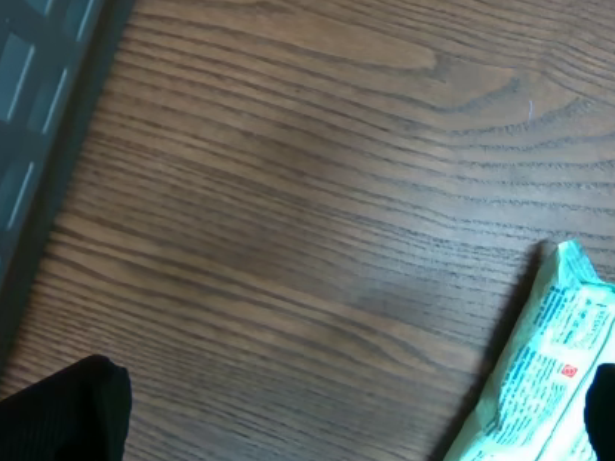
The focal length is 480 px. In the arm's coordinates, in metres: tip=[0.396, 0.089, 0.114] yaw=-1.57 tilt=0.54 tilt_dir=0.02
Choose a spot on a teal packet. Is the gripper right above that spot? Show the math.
Teal packet: pixel (590, 323)
Going straight down, the gripper lands at: (354, 313)
Error right in the image: about 0.091 m
Error up in the image: about 0.001 m
Image right, in the arm's axes = (cos(yaw), sin(yaw)) = (cos(-1.57), sin(-1.57)) = (0.001, -1.000)
Image up, in the arm's axes = (-sin(yaw), cos(yaw)) = (1.000, 0.001)
Move = error right * image right + error up * image up = 0.091 * (0.001, -1.000) + 0.001 * (1.000, 0.001) = (0.001, -0.091) m
Goal = tip + move = (0.396, 0.089) + (0.001, -0.091) = (0.397, -0.002) m
Length of the move = sqrt(0.001^2 + (-0.091)^2) = 0.091 m
Lined up (within 0.02 m)? 0.091 >= 0.02, so no
